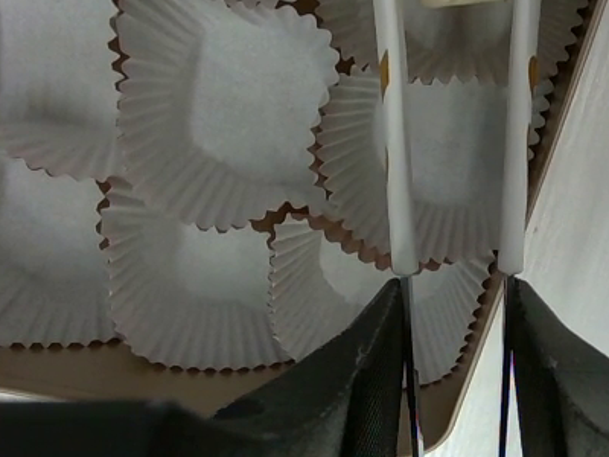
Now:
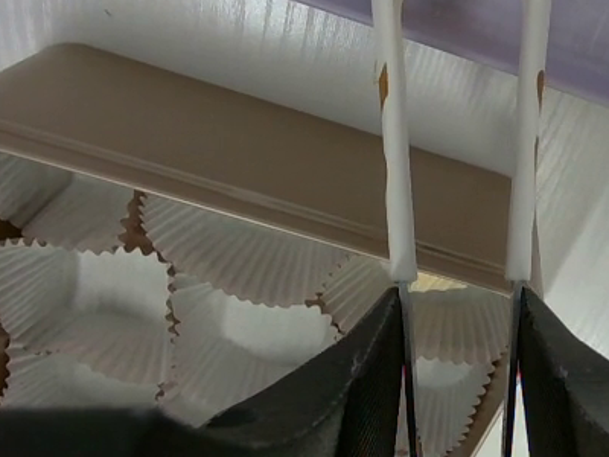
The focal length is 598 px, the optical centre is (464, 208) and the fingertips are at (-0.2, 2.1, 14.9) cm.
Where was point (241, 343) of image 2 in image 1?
[214, 154]
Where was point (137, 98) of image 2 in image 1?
out of view
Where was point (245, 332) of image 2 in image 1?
[220, 137]
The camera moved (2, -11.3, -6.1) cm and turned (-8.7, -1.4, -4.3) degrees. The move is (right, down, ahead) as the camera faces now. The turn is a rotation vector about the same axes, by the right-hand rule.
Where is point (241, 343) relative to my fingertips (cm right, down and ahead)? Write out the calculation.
Same point in image 1: (214, 154)
Lens distortion: small
Corrected for the turn = (214, 154) rotated by (8.7, 1.4, 4.3) degrees = (233, 43)
Parallax in y = 43 - 343 = -300 px
Pixels from centre = 43 - 208 = -165 px
Depth = (focal length * move down - pixels from centre * move ahead) / parallax = (598 * (-11.3) - (-165) * (-6.1)) / (-300) = (-6757.4 - 1006.5) / (-300) = -7763.9 / (-300) = 25.9 cm
Right of the camera ~ -9.8 cm
Down from the camera ~ 5.9 cm
Offset = (right, down, depth) - fingertips = (-9.8, 5.9, 25.9) - (-0.2, 2.1, 14.9) = (-9.6, 3.8, 11.0) cm
Would the fingertips close on that exact spot? no
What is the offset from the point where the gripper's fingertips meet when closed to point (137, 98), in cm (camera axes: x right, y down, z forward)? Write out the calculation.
Same point in image 1: out of view, so can't triangulate
Estimated depth ~ 17.8 cm
Right of the camera ~ -9.9 cm
Down from the camera ~ -3.3 cm
Offset = (right, down, depth) - fingertips = (-9.9, -3.3, 17.8) - (-0.2, 2.1, 14.9) = (-9.7, -5.4, 2.9) cm
Would the fingertips close on that exact spot? no
